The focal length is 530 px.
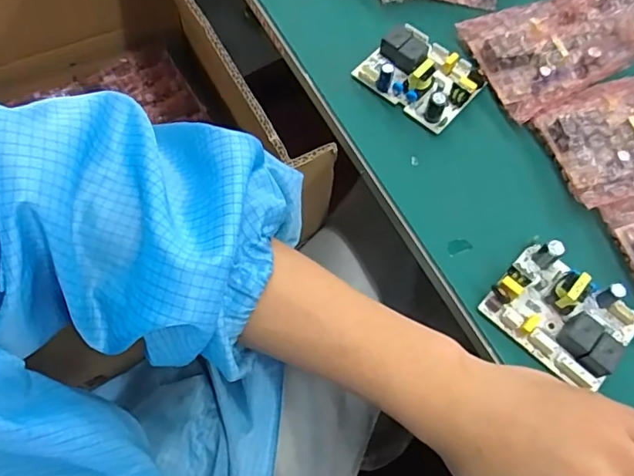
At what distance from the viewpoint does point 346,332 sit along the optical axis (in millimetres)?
275

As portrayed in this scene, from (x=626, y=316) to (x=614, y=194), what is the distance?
0.261ft

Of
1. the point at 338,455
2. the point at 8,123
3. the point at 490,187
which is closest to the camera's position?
the point at 8,123

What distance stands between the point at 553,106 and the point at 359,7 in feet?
0.563

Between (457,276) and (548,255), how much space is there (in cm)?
5.5

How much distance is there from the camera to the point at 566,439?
249 mm

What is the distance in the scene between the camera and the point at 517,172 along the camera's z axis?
1.204 ft

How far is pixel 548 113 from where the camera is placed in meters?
0.373

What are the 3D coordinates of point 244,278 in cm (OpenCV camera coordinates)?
(-3.7, 2.1, 27.1)

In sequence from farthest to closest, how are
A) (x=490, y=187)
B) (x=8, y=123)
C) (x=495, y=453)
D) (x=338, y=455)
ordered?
(x=338, y=455)
(x=490, y=187)
(x=495, y=453)
(x=8, y=123)

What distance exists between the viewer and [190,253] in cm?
24.3

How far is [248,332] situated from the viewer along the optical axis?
280mm

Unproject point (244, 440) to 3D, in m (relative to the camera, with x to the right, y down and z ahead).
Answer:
(-0.052, 0.147, 0.382)

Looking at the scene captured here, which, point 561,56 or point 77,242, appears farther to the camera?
point 561,56

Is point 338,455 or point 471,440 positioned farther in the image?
point 338,455

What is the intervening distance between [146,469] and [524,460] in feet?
0.653

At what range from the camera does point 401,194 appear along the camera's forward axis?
363 mm

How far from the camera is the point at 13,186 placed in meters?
0.221

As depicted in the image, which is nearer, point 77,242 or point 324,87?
point 77,242

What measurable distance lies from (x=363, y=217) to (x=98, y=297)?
25.1 cm

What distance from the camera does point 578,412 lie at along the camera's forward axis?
0.261m

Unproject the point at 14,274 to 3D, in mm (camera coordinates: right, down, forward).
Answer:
(-130, 16, 227)

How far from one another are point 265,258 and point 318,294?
3.4cm
